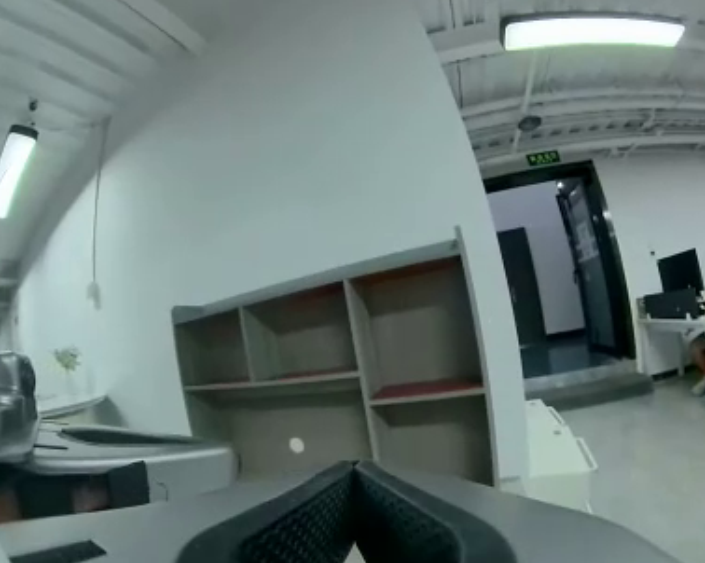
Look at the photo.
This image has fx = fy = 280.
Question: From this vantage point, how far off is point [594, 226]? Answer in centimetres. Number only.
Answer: 255.8

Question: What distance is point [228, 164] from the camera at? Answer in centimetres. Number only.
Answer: 94.6

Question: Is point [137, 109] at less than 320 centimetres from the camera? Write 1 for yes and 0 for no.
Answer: 1

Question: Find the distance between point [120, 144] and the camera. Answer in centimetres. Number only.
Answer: 133.4

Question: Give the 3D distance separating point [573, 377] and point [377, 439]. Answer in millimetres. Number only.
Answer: 2872

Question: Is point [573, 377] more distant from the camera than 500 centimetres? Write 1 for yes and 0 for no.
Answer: 0

